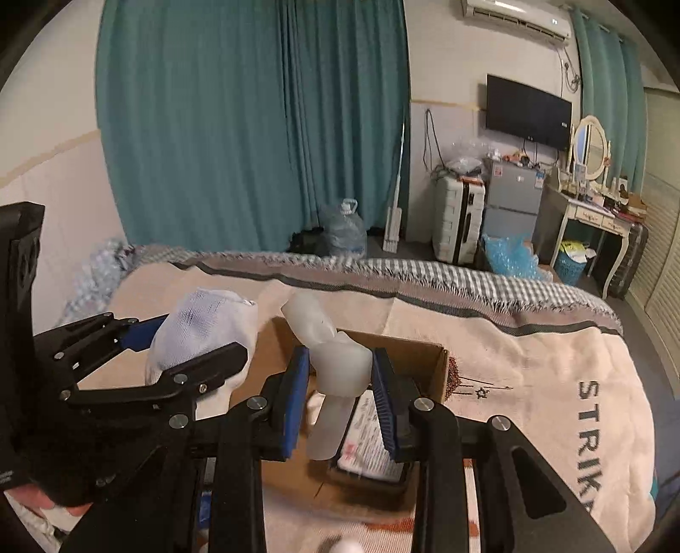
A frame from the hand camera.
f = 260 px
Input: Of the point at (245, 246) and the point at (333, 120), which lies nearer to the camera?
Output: The point at (245, 246).
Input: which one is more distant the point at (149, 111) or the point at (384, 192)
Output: The point at (384, 192).
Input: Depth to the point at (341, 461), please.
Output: About 0.22 m.
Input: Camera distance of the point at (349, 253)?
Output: About 1.71 m.
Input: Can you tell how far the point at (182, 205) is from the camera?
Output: About 1.01 m.
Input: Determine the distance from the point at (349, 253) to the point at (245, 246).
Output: About 0.66 m.
